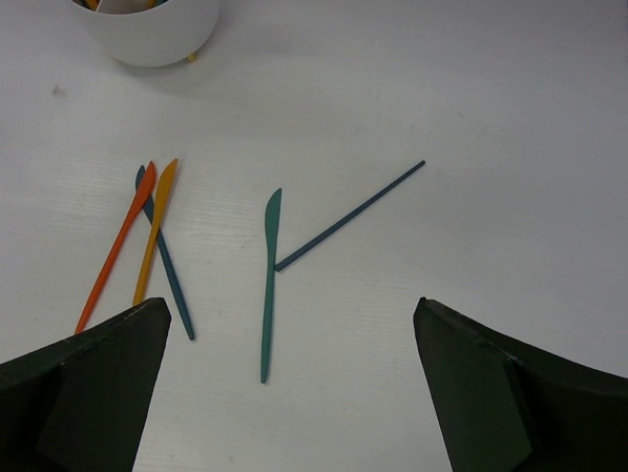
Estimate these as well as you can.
Quick one: fingertip distance to the white cup (m)? Just the number.
=> 0.351
How should I move, left or right, to get my gripper in line with the dark blue stick @ (148, 208)?
=> left
Along the approach axis only, how far from the fingertips to the dark blue stick @ (148, 208) (m)? Just the number.
=> 0.223
How far left or right should I steer the arm to line up with the yellow-orange knife @ (164, 185) (m)?
=> left 0.127
How far in the gripper's pointing direction does the yellow-orange knife @ (164, 185) lie beyond the fingertips (m)? Just the number.
=> 0.241
